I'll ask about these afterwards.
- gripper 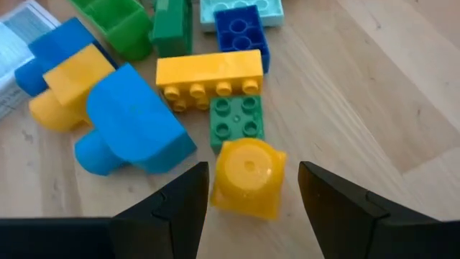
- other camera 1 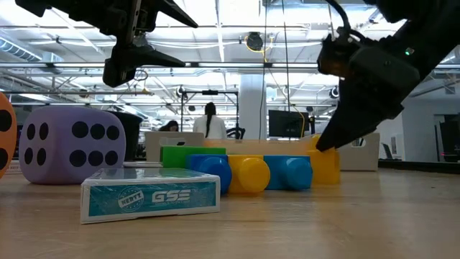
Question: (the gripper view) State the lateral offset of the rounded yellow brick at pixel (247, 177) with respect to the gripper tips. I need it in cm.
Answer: left: 0.4

